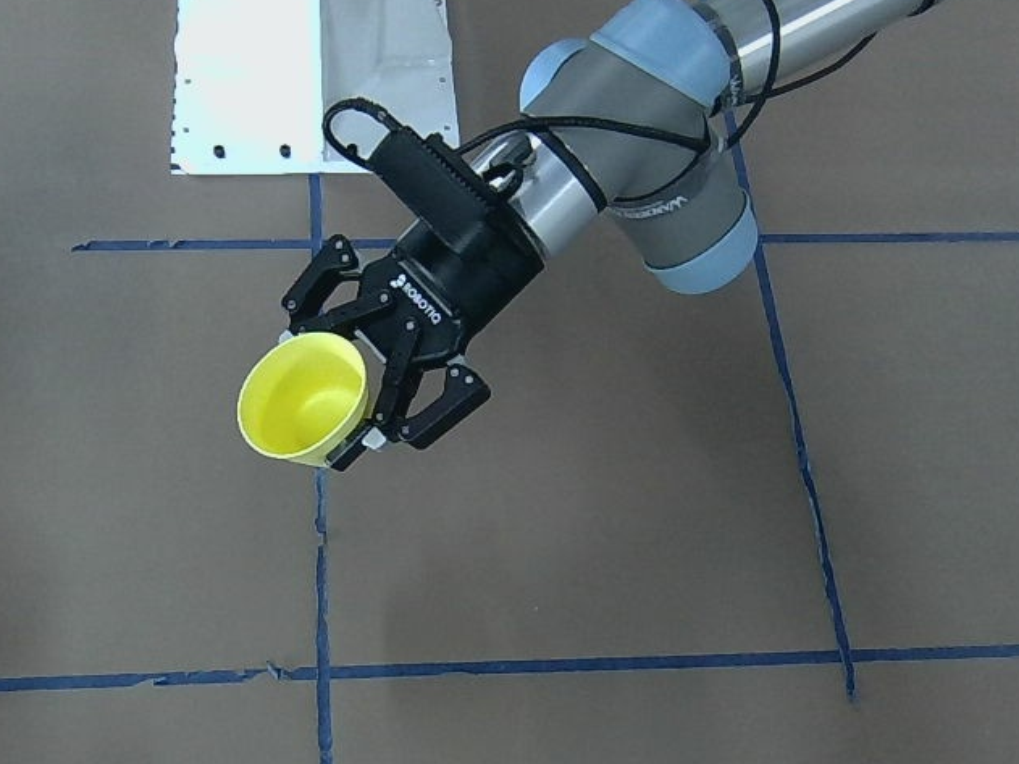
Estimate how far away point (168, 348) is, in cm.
94.8
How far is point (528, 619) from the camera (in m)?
0.857
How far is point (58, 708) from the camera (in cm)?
81.5
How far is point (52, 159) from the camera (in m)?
1.020
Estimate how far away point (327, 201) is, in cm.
101.7
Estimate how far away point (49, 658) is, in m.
0.830
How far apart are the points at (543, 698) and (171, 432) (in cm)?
36.9
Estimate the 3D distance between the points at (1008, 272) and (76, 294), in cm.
83.7
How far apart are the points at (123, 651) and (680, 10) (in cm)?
56.8
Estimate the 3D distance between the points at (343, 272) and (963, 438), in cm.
57.2
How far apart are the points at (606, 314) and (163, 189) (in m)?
0.415
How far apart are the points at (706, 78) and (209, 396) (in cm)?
46.6
